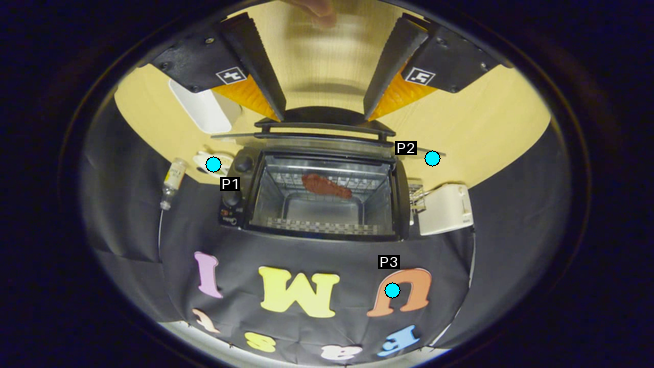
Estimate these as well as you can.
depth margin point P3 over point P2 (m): 0.211
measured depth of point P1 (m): 0.410
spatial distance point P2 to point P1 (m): 0.592
